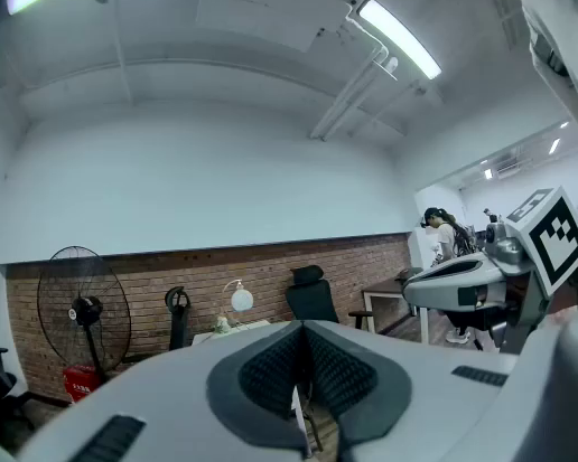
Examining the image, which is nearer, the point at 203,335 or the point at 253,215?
the point at 203,335

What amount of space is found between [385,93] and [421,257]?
2648 mm

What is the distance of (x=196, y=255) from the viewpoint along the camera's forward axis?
53.18 inches

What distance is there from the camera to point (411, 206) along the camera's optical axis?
2580mm

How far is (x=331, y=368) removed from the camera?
0.07 m

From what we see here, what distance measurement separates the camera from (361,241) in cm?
211.9

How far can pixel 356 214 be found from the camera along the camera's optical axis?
202.2 centimetres

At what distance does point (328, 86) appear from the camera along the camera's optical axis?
1648 millimetres

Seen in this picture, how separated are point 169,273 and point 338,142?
2.59 metres

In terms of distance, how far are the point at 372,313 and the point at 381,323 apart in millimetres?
1022

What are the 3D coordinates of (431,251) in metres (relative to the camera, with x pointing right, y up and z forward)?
(2.732, -0.363, 2.578)

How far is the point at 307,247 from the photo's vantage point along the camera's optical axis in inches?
70.07

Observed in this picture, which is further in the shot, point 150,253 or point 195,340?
point 150,253

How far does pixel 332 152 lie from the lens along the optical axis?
7.014 feet

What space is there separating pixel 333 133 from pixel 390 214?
4.955ft

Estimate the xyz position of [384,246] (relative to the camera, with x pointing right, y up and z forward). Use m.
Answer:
(1.444, -0.229, 2.300)

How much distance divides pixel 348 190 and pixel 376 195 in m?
0.60

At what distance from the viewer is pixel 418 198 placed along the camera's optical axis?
252.2 centimetres

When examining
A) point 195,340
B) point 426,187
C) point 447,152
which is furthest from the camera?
point 426,187

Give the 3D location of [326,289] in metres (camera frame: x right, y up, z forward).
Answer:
(0.366, -0.576, 1.571)

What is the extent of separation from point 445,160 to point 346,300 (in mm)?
2741

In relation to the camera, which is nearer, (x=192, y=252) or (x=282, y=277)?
(x=192, y=252)

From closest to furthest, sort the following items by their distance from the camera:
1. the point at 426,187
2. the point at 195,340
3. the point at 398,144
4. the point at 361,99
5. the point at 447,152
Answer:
the point at 195,340 < the point at 361,99 < the point at 447,152 < the point at 426,187 < the point at 398,144
